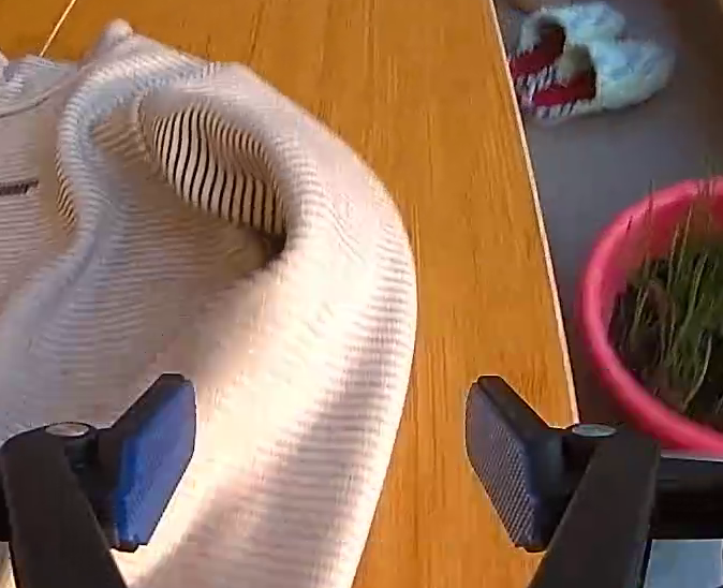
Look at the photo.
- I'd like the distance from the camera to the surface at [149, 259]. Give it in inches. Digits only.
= 11.0
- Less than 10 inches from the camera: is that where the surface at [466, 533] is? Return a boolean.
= True
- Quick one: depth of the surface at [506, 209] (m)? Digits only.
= 0.294
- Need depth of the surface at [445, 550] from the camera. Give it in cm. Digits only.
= 21.3
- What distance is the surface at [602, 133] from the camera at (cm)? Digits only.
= 101.1
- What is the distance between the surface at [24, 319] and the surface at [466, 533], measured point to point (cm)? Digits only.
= 16.5
